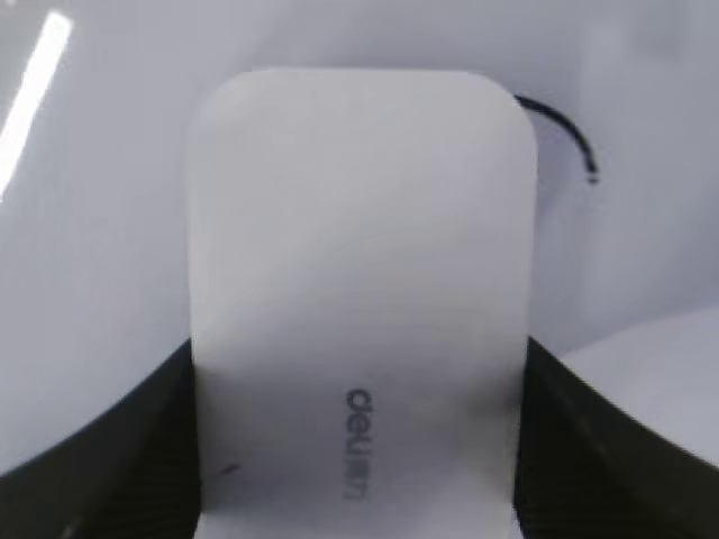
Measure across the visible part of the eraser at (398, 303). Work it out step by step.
Physical span: about 5.8 cm
Edges: (190, 303), (527, 303)
Apparent span = 527 - 190 = 337 px
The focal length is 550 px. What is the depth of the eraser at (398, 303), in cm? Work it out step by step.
Depth = focal length * physical span / apparent span = 550 * 5.8 / 337 = 9.5 cm
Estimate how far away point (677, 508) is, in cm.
6.1
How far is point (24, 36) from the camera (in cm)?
13.4
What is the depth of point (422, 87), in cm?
8.9
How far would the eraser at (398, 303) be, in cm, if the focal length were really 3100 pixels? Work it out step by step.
Depth = focal length * physical span / apparent span = 3100 * 5.8 / 337 = 53.4 cm
